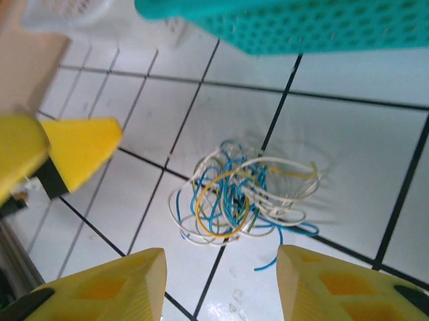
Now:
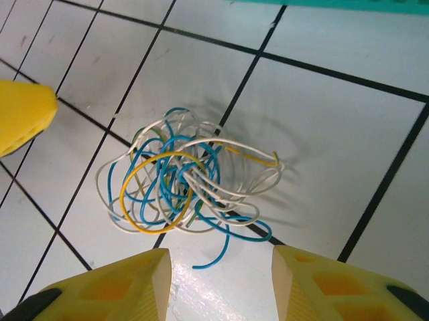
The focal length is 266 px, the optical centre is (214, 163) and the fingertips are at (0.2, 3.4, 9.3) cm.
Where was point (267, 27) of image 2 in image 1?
[289, 72]
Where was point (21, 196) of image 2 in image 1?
[92, 233]
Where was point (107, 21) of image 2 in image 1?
[155, 83]
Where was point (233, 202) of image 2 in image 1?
[283, 209]
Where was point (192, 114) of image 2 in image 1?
[239, 144]
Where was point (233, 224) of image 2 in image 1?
[284, 228]
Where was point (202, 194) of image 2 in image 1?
[259, 202]
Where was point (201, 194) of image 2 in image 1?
[258, 202]
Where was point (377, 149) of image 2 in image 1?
[395, 154]
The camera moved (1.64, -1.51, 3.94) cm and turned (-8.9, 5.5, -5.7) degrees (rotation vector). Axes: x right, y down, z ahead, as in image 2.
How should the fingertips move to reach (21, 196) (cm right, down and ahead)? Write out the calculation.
Same point in image 1: (92, 233)
Lens distortion: small
Without the rotation = (92, 233) rotated by (8.9, -5.5, 5.7) degrees = (59, 179)
Disparity in x = 59 - 21 = 38 px
Pixels from centre = 59 - 214 = -155 px
Depth = (focal length * move right - pixels from centre * move ahead) / disparity = (266 * 1.64 - (-155) * 3.94) / 38 = (436.24 - (-610.7)) / 38 = 1046.94 / 38 = 27.6 cm
Right of the camera: about -20.3 cm
Down from the camera: about 3.6 cm
From the fingertips = (right, down, depth) - fingertips = (-20.3, 3.6, 27.6) - (0.2, 3.4, 9.3) = (-20.5, 0.2, 18.3) cm
Between the fingers? no
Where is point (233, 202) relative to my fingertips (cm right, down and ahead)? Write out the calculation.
Same point in image 1: (283, 209)
Lens distortion: small
Without the rotation = (283, 209) rotated by (8.9, -5.5, 5.7) degrees = (253, 172)
Disparity in y = 172 - 202 = -30 px
Pixels from centre = 172 - 163 = 9 px
Depth = (focal length * move down - pixels from centre * move ahead) / disparity = (266 * (-1.51) - 9 * 3.94) / (-30) = (-401.66 - 35.46) / (-30) = -437.12 / (-30) = 14.6 cm
Right of the camera = (x - centre x) * depth / focal length = (233 - 214) * 14.6 / 266 = 1.0 cm
Down from the camera = (y - centre y) * depth / focal length = (202 - 163) * 14.6 / 266 = 2.1 cm
From the fingertips = (right, down, depth) - fingertips = (1.0, 2.1, 14.6) - (0.2, 3.4, 9.3) = (0.8, -1.3, 5.3) cm
Between the fingers? no
